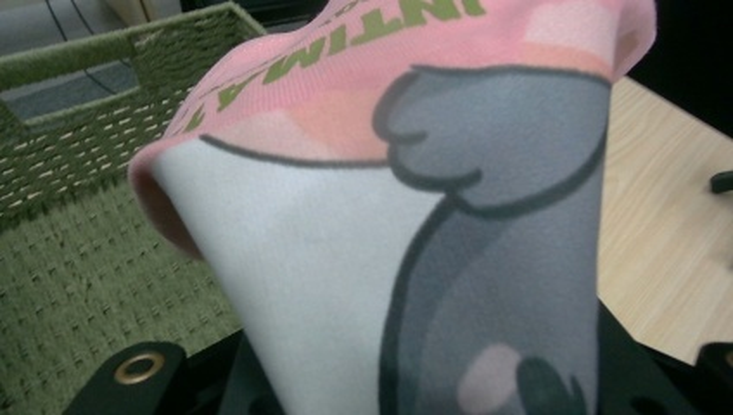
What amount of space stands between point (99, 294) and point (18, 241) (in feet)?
0.27

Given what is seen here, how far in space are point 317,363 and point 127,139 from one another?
335mm

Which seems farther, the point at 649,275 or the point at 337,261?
the point at 649,275

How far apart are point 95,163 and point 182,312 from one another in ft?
0.50

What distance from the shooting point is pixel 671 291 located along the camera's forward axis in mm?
327

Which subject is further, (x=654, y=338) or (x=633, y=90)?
(x=633, y=90)

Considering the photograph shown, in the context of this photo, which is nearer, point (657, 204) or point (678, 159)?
point (657, 204)

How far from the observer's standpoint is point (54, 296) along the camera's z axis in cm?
26.3

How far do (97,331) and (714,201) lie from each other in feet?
1.91

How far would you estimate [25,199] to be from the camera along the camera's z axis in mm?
292

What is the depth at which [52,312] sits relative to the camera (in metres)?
0.26

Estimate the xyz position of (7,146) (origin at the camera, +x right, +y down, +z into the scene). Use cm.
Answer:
(-25.6, -4.4, 26.6)

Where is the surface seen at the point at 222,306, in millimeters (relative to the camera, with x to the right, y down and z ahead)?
(-106, 72, 273)

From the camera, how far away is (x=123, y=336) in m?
0.25

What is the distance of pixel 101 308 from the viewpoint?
0.26 metres

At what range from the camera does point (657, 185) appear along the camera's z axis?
1.319 ft

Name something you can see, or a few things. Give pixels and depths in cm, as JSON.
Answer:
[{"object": "printed fabric", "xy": [407, 223], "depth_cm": 5.5}]

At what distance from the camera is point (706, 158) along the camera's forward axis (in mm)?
440
